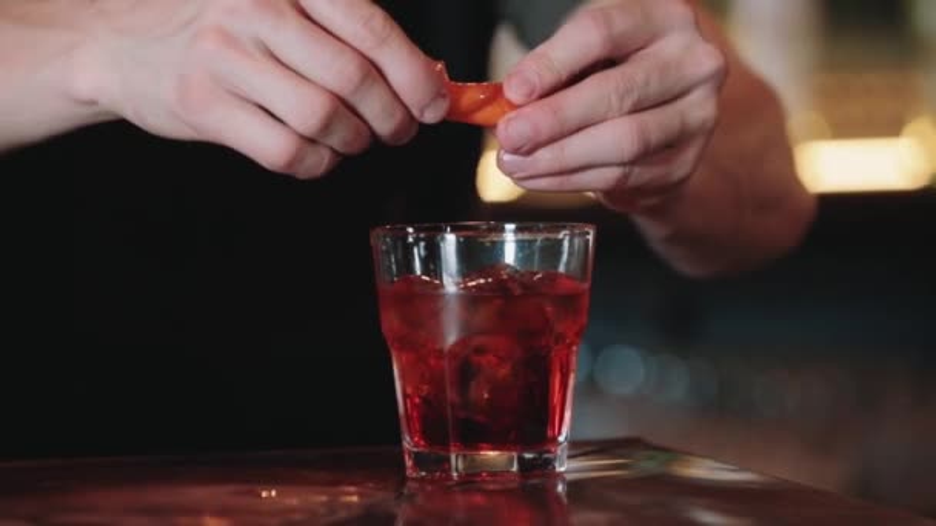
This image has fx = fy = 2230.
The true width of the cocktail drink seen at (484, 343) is 3.8 inches.
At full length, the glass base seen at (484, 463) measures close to 2.4 inches.
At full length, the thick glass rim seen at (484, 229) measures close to 3.4 inches.
